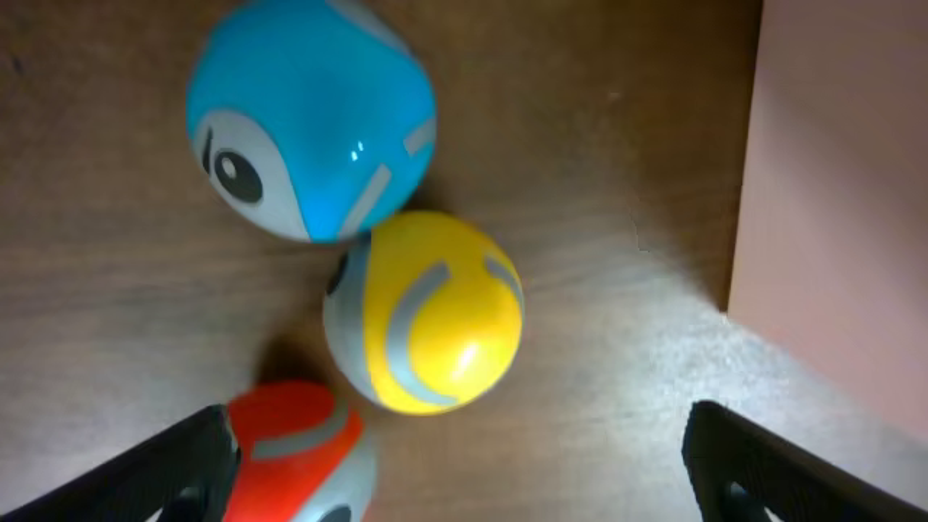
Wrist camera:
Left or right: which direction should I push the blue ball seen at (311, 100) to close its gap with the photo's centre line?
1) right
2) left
1)
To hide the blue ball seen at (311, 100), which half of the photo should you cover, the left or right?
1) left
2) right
1)
